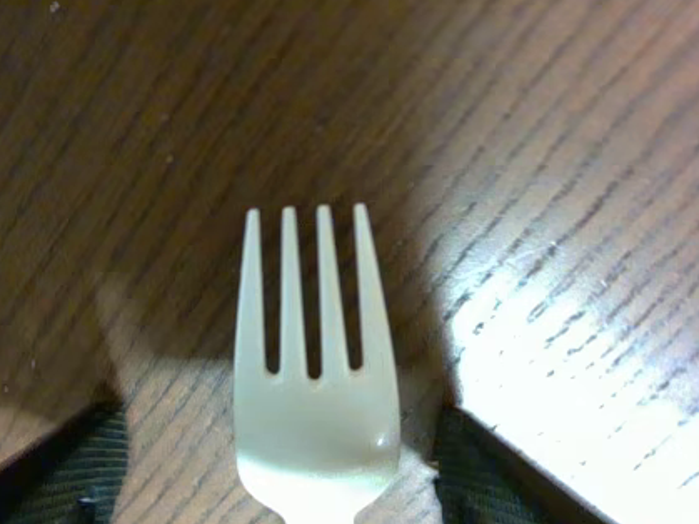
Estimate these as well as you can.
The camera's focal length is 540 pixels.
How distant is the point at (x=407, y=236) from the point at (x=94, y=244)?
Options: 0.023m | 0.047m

0.047m

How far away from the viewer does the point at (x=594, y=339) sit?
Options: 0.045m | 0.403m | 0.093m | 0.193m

0.093m

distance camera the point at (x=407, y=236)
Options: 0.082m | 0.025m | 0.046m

0.082m

